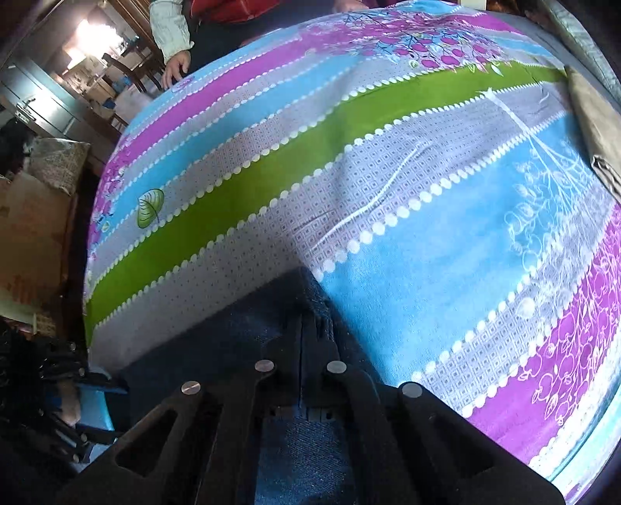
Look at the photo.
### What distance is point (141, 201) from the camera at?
Around 0.202 m.

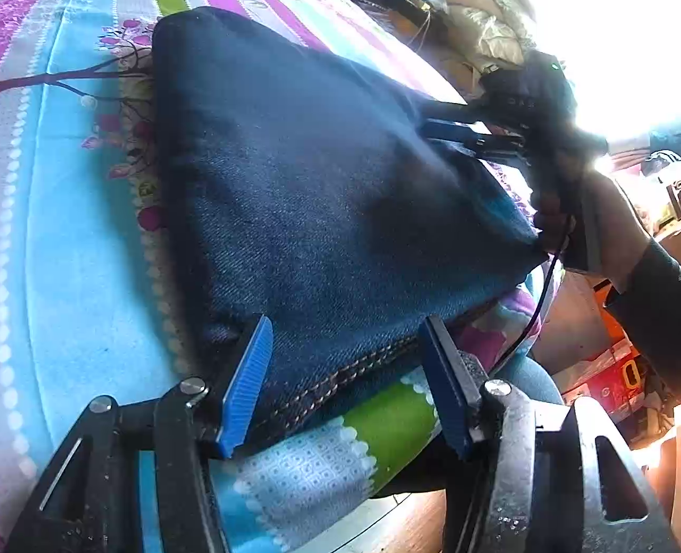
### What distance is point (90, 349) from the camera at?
Around 0.102 m.

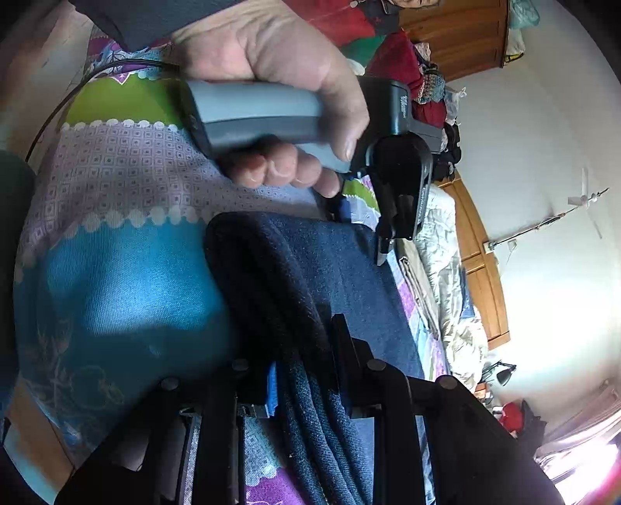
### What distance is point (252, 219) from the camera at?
Around 0.101 m.

